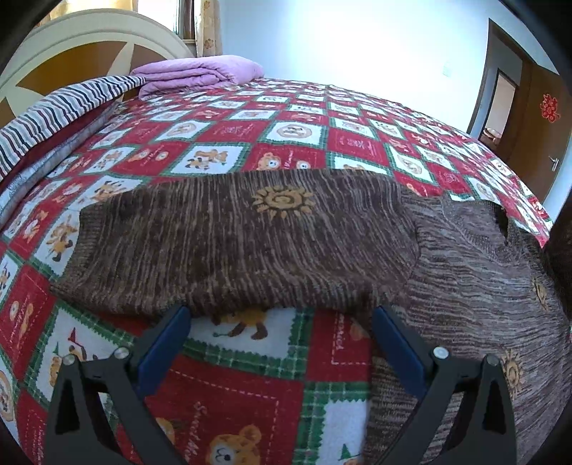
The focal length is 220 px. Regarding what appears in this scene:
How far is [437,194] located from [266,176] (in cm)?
24.6

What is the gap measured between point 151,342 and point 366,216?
0.178 metres

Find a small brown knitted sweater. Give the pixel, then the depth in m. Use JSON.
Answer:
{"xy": [465, 272], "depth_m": 0.147}

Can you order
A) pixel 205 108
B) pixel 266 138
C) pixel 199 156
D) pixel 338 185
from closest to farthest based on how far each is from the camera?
pixel 338 185, pixel 199 156, pixel 266 138, pixel 205 108

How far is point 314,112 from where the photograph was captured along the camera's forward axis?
0.415 meters

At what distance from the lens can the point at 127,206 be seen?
0.165m

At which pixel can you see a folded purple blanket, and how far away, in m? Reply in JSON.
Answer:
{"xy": [200, 73], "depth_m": 0.604}

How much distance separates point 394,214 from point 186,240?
0.574ft

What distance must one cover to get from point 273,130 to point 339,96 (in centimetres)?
56.5

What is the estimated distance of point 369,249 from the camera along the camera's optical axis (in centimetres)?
15.6

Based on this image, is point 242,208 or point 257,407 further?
point 242,208

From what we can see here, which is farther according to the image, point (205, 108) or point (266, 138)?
point (205, 108)

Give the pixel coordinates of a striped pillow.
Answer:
[54,114]

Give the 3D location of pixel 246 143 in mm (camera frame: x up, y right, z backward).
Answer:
(139, -46, -278)

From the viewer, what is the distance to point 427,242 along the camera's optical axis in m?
0.160

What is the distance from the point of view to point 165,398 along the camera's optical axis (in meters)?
0.082

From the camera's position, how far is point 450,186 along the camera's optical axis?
27.5cm

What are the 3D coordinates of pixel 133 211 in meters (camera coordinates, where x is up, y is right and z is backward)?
(0.029, -0.133, -0.165)

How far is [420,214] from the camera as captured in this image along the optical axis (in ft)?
0.595

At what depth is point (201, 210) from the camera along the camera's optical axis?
17.6cm
